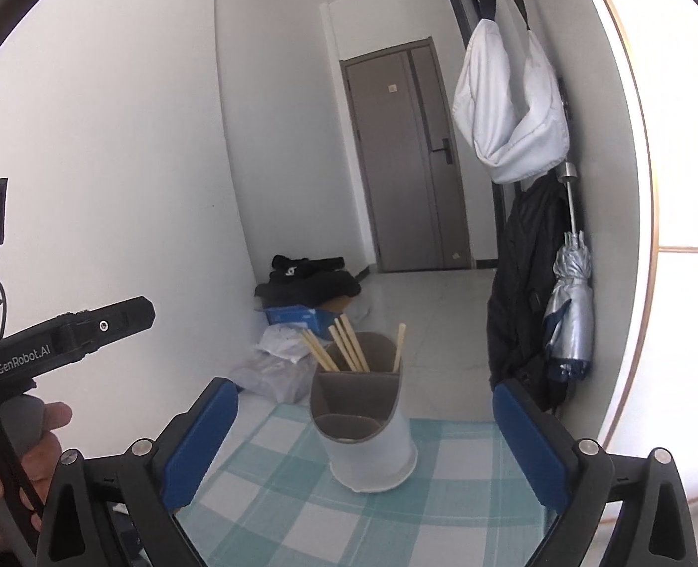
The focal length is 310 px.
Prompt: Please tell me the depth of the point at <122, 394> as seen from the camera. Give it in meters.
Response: 0.820 m

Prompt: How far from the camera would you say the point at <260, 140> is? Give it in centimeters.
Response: 155.8 cm

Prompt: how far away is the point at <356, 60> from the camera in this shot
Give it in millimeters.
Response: 2196 mm

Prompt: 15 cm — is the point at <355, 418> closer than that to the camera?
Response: nope

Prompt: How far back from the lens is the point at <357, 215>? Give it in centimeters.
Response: 267.5 cm

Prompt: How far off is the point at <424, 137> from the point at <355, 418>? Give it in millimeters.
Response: 2426 mm

